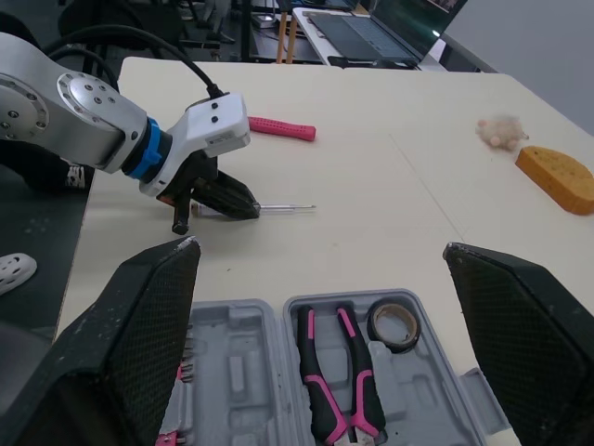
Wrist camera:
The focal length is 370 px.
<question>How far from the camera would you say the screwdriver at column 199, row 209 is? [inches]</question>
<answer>Depth: 14.8 inches.</answer>
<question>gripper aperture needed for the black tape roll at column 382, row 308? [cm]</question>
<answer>Around 4.2 centimetres across.</answer>
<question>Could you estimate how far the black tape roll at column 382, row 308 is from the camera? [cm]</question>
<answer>It's 30.2 centimetres away.</answer>
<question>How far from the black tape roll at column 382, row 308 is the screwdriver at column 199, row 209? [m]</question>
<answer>0.206 metres or so.</answer>
